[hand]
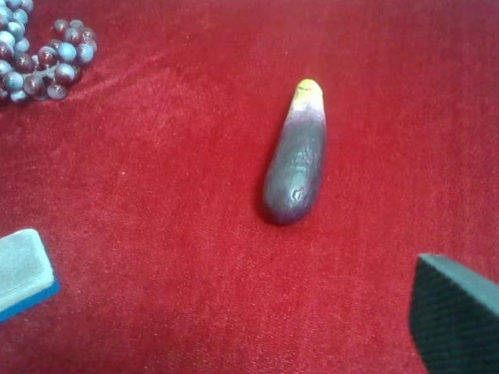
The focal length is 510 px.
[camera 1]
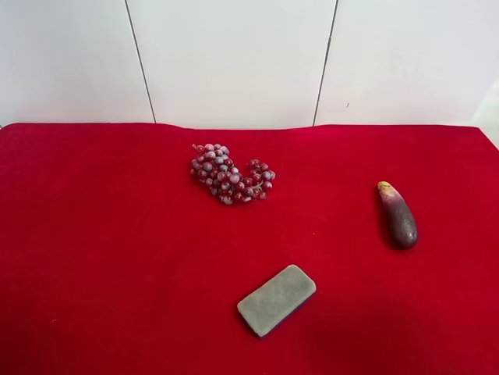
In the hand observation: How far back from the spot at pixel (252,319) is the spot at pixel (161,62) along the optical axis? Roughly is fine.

156 millimeters

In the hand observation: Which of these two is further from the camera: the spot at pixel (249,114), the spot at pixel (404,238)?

the spot at pixel (249,114)

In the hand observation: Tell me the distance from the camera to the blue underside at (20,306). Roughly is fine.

375 millimeters

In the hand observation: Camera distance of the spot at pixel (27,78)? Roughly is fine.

484 millimeters

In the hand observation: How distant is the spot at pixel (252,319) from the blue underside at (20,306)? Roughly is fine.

168 millimeters

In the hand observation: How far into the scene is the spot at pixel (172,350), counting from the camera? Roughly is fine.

360 millimeters

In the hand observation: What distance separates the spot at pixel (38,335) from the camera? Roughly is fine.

372 millimeters

